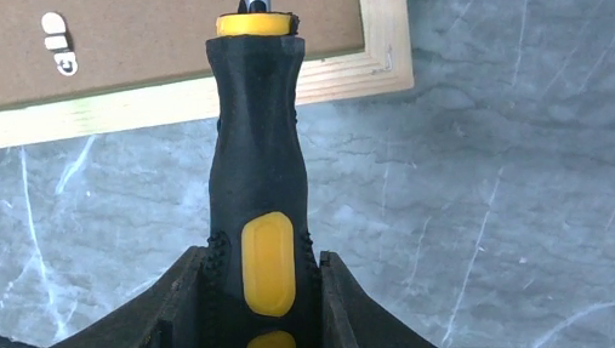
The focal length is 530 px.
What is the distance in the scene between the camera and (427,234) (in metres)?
0.223

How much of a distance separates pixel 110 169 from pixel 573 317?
213 mm

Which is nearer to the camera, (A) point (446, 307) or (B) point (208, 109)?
(B) point (208, 109)

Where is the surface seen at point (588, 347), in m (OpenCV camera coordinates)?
(0.124, 0.077, 0.234)

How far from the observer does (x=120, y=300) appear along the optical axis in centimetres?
26.2

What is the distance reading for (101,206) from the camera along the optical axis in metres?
0.241

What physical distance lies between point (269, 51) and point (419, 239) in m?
0.138

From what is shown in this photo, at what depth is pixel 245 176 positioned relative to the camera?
113 mm

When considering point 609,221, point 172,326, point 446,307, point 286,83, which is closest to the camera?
point 172,326

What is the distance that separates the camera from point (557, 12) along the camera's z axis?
0.183 m

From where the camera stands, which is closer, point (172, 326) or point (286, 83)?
point (172, 326)

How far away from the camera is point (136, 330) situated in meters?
0.084

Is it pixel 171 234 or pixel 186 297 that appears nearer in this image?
pixel 186 297

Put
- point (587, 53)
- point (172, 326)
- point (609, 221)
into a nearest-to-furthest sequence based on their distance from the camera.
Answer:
point (172, 326)
point (587, 53)
point (609, 221)

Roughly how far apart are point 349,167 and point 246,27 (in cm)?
11.5

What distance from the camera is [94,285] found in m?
0.261

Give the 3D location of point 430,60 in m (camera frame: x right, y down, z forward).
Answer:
(0.044, -0.041, 0.195)

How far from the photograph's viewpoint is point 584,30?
184 millimetres

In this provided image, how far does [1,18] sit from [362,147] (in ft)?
0.487

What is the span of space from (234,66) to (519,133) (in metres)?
0.132

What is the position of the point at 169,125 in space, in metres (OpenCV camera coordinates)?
(-0.058, -0.020, 0.220)

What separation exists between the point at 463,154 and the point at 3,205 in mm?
214

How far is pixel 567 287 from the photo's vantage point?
0.224 metres
